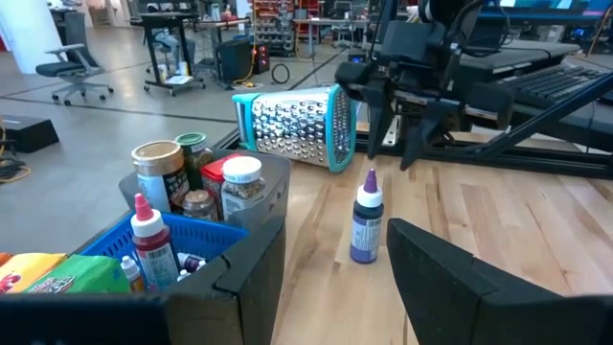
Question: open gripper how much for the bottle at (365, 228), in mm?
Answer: 32mm

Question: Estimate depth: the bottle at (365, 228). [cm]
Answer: 35.3cm

